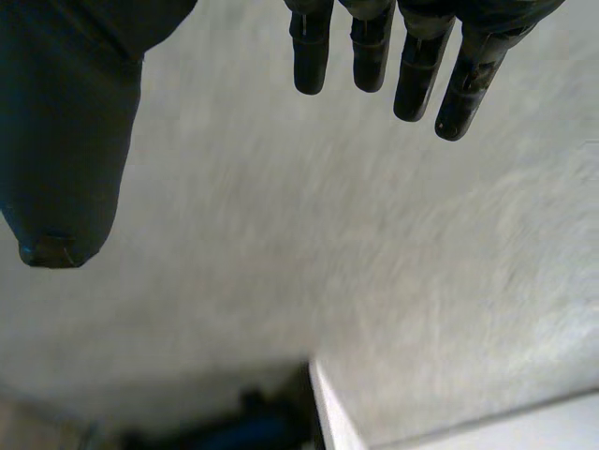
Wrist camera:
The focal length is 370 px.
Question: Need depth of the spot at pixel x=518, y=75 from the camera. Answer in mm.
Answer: 582 millimeters

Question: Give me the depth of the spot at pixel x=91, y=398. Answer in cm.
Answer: 109 centimeters

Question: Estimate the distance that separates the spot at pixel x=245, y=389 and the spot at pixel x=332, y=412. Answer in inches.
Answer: 11 inches

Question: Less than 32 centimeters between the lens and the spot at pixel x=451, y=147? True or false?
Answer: false

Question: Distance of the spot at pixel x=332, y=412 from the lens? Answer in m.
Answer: 1.11 meters

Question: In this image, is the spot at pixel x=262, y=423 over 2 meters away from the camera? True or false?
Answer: false

